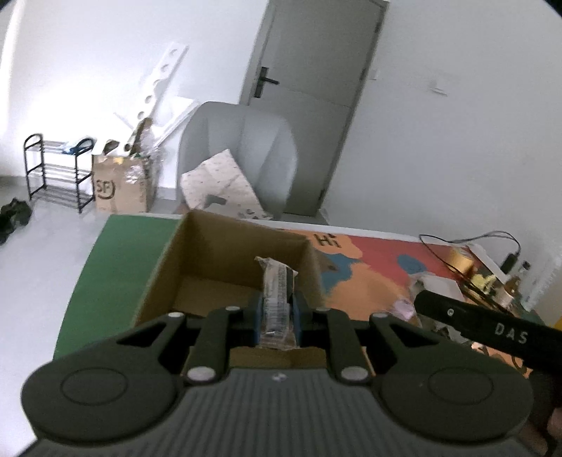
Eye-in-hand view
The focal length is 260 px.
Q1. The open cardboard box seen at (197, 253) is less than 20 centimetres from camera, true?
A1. No.

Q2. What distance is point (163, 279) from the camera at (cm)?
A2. I'd say 23.1 centimetres.

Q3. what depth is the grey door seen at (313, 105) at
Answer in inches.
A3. I'd say 69.9 inches.

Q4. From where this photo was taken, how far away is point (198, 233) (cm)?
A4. Its depth is about 31.3 centimetres.

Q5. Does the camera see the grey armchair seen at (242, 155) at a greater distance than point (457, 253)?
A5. Yes.

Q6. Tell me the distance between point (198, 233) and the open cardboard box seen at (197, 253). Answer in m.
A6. Somewhere around 0.030 metres.

